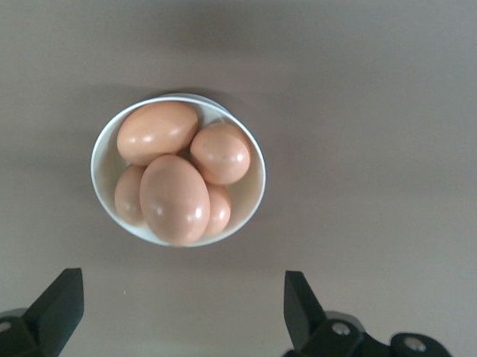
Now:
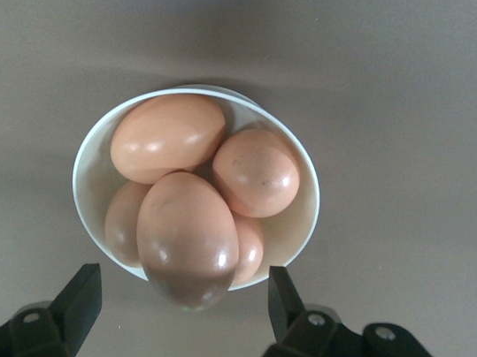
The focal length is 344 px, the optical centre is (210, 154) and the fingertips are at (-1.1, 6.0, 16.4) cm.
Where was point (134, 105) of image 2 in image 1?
[133, 110]
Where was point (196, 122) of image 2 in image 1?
[177, 120]
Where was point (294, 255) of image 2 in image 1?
[252, 212]
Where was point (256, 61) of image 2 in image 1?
[221, 72]
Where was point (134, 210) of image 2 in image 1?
[136, 185]
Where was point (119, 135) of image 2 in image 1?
[123, 132]
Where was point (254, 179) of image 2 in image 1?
[218, 157]
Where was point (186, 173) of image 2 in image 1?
[170, 156]
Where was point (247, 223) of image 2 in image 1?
[216, 189]
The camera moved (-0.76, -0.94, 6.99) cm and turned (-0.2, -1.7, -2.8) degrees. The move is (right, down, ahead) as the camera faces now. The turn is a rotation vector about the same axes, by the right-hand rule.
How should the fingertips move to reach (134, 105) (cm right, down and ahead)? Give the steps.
In image 1: (133, 110)
Lens distortion: small
With the camera's turn undone = (133, 110) rotated by (0.2, 1.7, 2.8) degrees = (146, 106)
Disparity in x = 146 - 134 = 12 px
Pixels from centre = 146 - 210 = -64 px
Depth = (focal length * move right - pixels from centre * move ahead) / disparity = (344 * (-0.76) - (-64) * 6.99) / 12 = (-261.44 - (-447.36)) / 12 = 185.92 / 12 = 15.5 cm
Right of the camera = (x - centre x) * depth / focal length = (134 - 210) * 15.5 / 344 = -3.4 cm
Down from the camera = (y - centre y) * depth / focal length = (105 - 154) * 15.5 / 344 = -2.2 cm
Offset = (right, down, depth) - fingertips = (-3.4, -2.2, 15.5) - (-1.1, 6.0, 16.4) = (-2.3, -8.2, -0.9) cm
If I closed now, would that point be between the fingertips? no
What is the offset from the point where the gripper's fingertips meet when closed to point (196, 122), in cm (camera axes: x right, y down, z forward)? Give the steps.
In image 1: (177, 120)
Lens distortion: small
With the camera's turn undone = (177, 120) rotated by (0.2, 1.7, 2.8) degrees = (189, 118)
Disparity in x = 189 - 196 = -7 px, too small to triangulate
Estimated depth ≈ 15.9 cm
Right of the camera = (x - centre x) * depth / focal length = (196 - 210) * 15.9 / 344 = -0.6 cm
Down from the camera = (y - centre y) * depth / focal length = (122 - 154) * 15.9 / 344 = -1.5 cm
Offset = (right, down, depth) - fingertips = (-0.6, -1.5, 15.9) - (-1.1, 6.0, 16.4) = (0.5, -7.5, -0.5) cm
If I closed now, would that point be between the fingertips? no
